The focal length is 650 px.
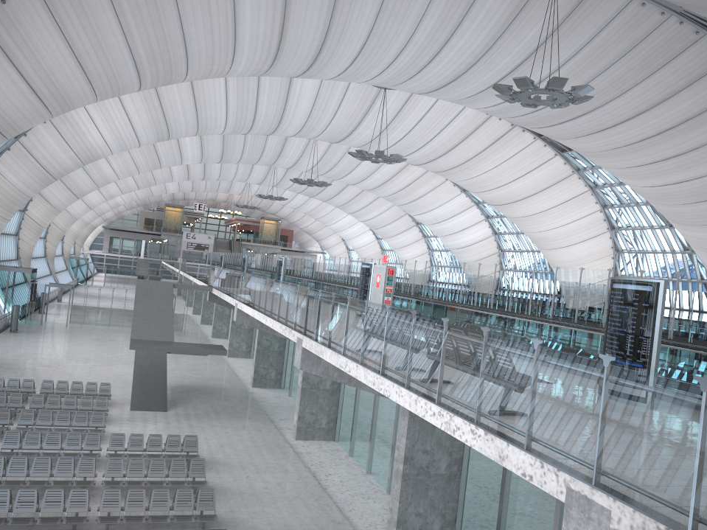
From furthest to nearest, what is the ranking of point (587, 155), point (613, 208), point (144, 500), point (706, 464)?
point (613, 208), point (587, 155), point (144, 500), point (706, 464)

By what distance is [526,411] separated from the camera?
20.2ft

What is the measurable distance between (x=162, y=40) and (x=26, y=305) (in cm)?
2976

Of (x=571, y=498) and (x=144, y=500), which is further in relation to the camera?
(x=144, y=500)

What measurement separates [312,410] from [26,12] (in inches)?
695

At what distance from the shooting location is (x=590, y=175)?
50.2 meters

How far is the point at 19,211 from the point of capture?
57.4 meters

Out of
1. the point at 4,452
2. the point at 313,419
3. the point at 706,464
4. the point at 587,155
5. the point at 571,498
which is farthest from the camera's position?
the point at 587,155

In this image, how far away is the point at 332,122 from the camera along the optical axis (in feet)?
160

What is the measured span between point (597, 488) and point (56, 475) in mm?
15443

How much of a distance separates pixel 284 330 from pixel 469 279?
22.6 feet

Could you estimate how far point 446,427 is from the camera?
7.67m

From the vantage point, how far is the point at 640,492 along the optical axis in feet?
15.5

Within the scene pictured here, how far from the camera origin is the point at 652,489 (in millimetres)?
4616

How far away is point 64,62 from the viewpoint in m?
25.9

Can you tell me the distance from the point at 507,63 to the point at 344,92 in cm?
1577

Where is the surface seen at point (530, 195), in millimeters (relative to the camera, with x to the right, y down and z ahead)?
(14667, -5738, 54065)

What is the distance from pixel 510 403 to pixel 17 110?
88.0 ft

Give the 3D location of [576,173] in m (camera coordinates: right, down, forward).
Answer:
(17.37, -7.13, 50.86)

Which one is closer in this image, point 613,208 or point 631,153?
point 631,153

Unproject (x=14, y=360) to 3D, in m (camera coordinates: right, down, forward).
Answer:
(-17.60, 4.94, 34.10)

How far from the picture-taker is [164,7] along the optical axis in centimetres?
2531

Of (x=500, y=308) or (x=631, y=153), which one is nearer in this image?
(x=500, y=308)
